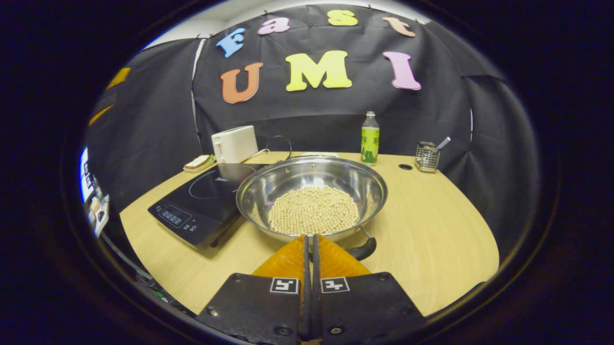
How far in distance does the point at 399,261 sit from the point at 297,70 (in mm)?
975

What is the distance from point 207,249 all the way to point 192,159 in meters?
0.984

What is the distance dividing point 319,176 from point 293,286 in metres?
0.325

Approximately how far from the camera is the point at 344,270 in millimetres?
84

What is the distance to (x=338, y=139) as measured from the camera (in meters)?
0.778

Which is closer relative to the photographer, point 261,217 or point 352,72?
point 261,217

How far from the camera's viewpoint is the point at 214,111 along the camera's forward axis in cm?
80.7

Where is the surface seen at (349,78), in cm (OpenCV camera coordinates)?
(21.4, -58.2, 63.4)

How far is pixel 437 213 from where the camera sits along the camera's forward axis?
0.777 feet

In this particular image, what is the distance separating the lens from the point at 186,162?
2.756ft

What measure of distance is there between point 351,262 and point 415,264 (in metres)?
0.158

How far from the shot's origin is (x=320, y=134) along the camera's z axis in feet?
2.596

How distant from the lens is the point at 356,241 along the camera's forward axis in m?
0.218

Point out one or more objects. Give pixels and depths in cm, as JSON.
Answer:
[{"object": "steel pot", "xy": [312, 199], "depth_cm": 33.0}, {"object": "induction cooktop", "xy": [204, 201], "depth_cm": 28.1}]

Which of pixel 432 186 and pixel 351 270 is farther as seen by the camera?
pixel 432 186

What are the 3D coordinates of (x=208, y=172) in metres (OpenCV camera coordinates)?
(-0.332, -0.015, 0.439)

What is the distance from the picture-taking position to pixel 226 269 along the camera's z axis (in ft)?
0.563

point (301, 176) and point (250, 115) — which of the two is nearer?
point (301, 176)
